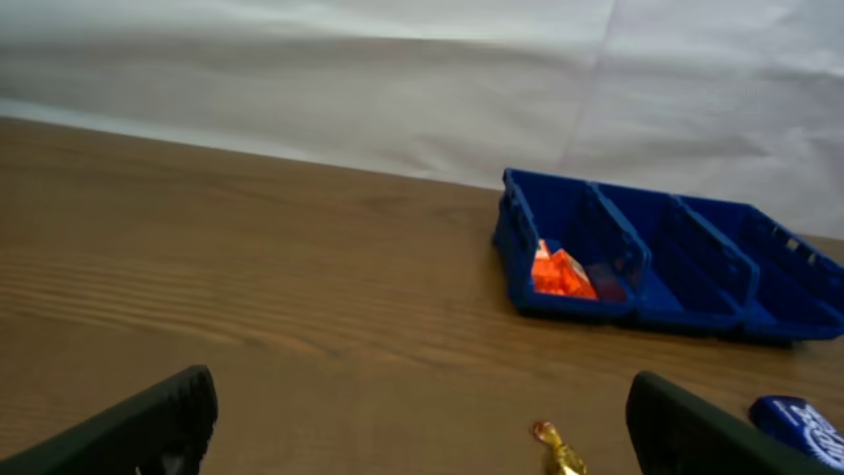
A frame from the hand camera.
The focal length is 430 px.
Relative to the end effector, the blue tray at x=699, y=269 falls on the right.
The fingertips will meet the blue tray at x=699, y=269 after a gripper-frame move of 0.260 m right, 0.137 m down and 0.302 m forward.
